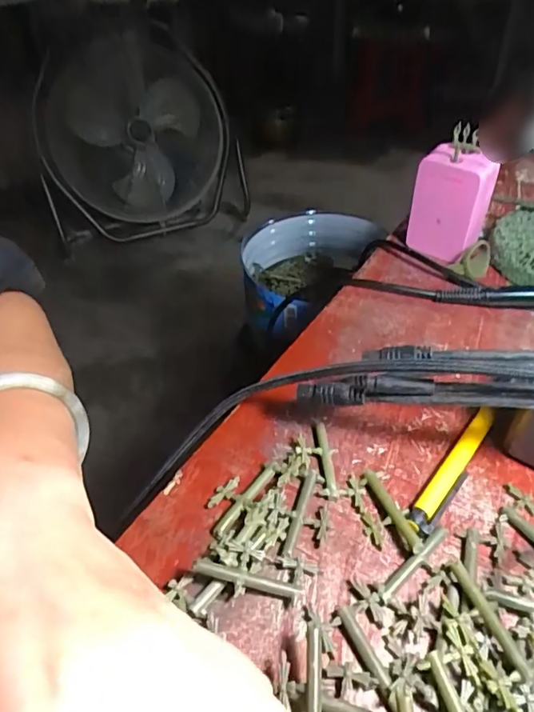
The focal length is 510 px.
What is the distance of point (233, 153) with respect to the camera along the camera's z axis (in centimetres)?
184.9

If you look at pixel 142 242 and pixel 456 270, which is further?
pixel 142 242

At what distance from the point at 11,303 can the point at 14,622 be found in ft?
0.683

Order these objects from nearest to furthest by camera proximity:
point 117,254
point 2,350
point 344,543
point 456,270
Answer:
point 344,543 → point 2,350 → point 456,270 → point 117,254

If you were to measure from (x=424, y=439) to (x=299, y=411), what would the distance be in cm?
6.7

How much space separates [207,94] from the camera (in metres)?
1.447

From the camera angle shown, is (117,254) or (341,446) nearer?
(341,446)

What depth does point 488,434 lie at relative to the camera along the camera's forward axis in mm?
265

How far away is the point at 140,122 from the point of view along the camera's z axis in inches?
58.96

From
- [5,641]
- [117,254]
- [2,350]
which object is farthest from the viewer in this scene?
[117,254]

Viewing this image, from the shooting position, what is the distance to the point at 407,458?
25.9 centimetres

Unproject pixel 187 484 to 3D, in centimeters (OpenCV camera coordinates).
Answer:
(-3.8, 6.2, 24.9)

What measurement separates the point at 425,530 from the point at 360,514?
2.9 cm

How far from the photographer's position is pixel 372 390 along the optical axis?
0.236 meters

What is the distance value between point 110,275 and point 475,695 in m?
1.824

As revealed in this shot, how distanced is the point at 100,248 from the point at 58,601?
1.785 metres

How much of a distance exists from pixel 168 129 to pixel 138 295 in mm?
575

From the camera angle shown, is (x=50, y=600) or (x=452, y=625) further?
(x=452, y=625)

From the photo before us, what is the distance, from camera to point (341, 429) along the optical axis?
0.273m

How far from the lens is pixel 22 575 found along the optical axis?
142 millimetres

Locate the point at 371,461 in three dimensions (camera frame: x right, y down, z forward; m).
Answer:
(0.052, 0.052, 0.257)

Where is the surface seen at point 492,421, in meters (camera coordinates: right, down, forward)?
(0.117, 0.034, 0.266)

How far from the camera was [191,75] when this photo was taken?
1401 mm
